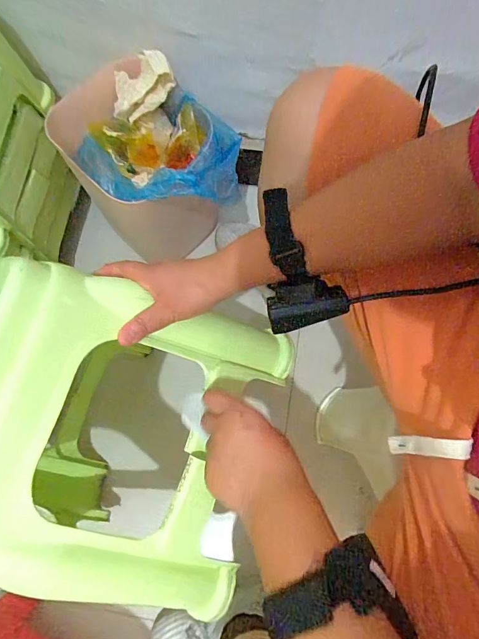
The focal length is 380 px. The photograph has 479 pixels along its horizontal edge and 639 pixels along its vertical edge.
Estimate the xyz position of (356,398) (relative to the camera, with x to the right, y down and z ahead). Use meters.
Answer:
(0.189, 0.128, 0.625)

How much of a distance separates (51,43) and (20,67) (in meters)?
0.067

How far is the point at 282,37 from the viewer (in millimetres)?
509

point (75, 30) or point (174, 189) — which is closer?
point (174, 189)

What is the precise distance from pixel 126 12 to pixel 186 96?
0.129 meters

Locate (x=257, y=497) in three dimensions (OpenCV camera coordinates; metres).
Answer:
(0.013, 0.130, 0.282)

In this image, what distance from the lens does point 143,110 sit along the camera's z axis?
580mm

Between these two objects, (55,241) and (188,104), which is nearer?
(188,104)

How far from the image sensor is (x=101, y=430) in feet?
2.213

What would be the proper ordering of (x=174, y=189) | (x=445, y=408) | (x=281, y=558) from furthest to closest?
(x=174, y=189), (x=445, y=408), (x=281, y=558)

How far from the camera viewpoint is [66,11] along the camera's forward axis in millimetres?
530

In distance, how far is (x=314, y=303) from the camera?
1.067ft

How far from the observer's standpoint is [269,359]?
468 mm

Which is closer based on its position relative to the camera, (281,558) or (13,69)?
(281,558)

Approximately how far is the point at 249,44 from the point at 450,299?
17.74 inches

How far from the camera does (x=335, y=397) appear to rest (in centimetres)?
68.3

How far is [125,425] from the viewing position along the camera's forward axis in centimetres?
68.3

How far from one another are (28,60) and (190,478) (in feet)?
2.295

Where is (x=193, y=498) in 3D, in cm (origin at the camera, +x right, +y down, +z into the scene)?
(-4.4, 17.0, 36.5)

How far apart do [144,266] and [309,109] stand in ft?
0.696

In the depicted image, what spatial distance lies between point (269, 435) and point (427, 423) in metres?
0.129

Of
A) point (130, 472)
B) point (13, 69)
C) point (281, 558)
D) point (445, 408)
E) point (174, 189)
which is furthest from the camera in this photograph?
point (130, 472)

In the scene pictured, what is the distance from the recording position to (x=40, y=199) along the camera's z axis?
2.046 ft
